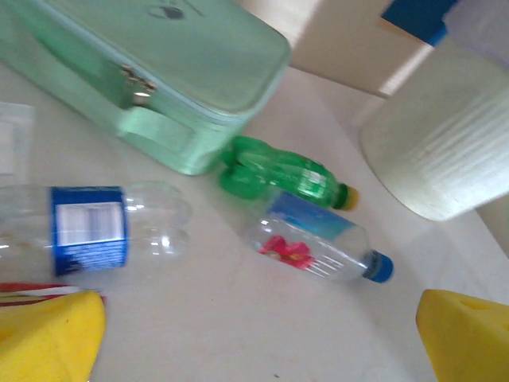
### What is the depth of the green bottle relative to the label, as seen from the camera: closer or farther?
farther

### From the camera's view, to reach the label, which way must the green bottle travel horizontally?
left

